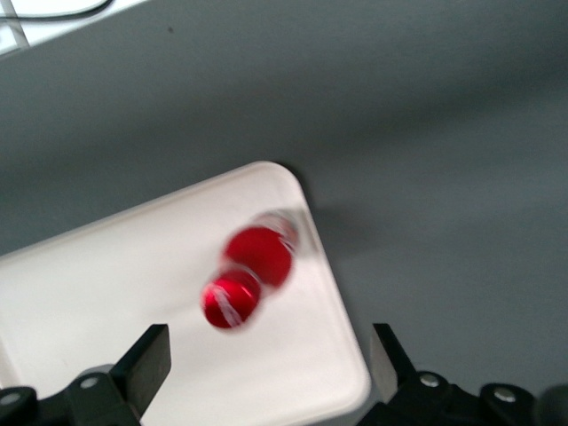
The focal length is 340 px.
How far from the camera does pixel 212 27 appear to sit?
32.2 cm

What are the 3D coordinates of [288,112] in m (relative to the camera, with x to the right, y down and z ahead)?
(0.001, -0.097, 0.326)

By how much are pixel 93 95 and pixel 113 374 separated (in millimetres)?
313

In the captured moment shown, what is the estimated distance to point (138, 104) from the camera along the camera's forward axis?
33.2 centimetres

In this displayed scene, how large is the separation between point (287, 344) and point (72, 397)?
27.4 cm

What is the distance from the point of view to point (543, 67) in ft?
1.018

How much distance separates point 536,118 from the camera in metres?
0.315

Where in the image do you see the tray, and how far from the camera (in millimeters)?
(116,294), 353 millimeters

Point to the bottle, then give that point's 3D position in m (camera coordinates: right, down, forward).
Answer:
(249, 278), at (-0.021, 0.036, 0.192)

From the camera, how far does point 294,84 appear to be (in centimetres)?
32.3

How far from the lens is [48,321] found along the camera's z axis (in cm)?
36.0

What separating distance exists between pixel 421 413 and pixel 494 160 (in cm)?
30.6

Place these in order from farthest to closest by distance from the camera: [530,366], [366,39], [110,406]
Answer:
1. [530,366]
2. [366,39]
3. [110,406]

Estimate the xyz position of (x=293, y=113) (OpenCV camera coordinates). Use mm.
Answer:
(5, -96, 326)

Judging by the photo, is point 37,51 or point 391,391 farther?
point 37,51

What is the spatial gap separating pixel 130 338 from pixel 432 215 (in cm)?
33.3

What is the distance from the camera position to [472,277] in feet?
1.092

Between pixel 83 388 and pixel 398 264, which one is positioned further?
pixel 398 264

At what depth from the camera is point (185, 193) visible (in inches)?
13.35
